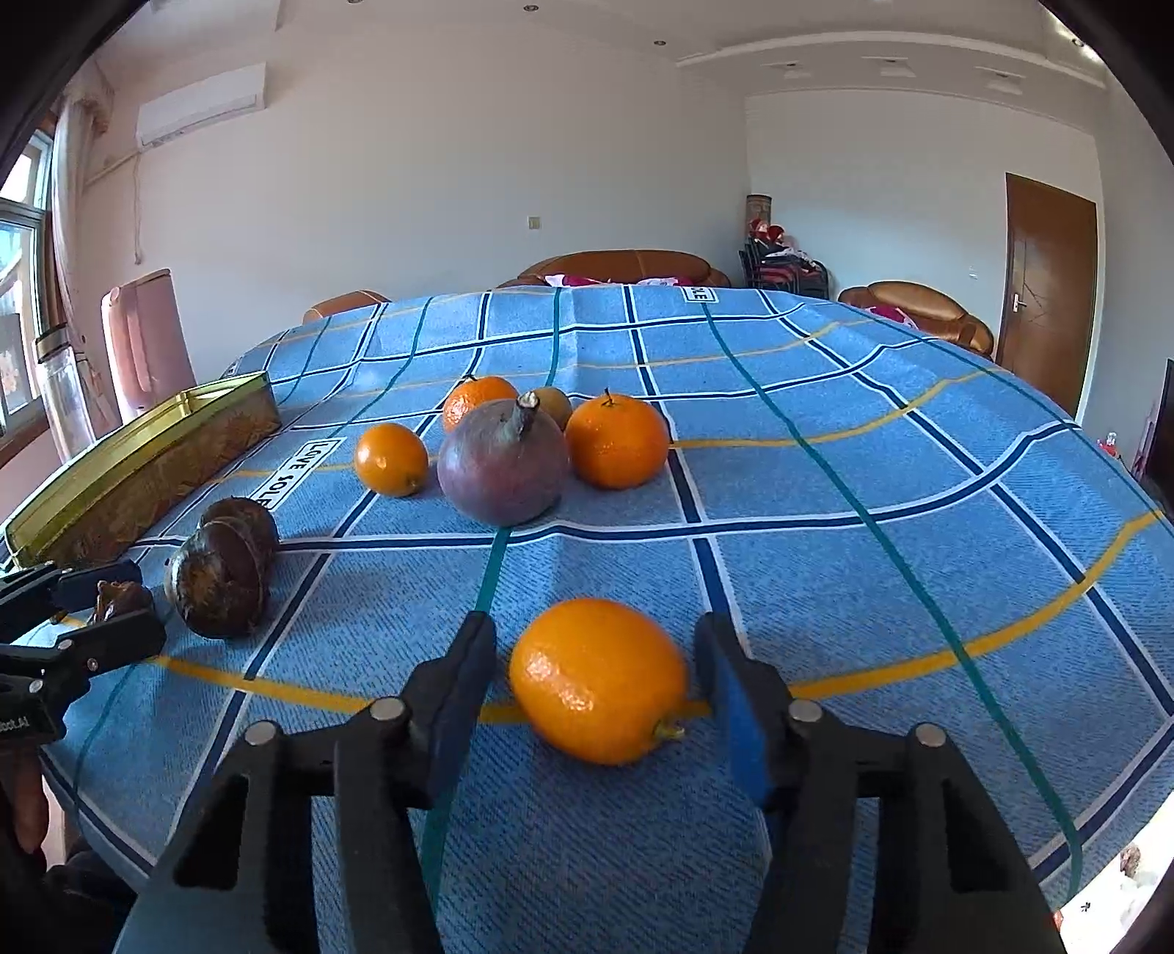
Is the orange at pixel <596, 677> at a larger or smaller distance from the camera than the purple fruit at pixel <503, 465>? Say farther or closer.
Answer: closer
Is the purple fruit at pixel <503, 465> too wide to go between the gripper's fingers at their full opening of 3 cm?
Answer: Yep.
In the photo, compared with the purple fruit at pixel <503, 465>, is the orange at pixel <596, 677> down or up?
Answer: down
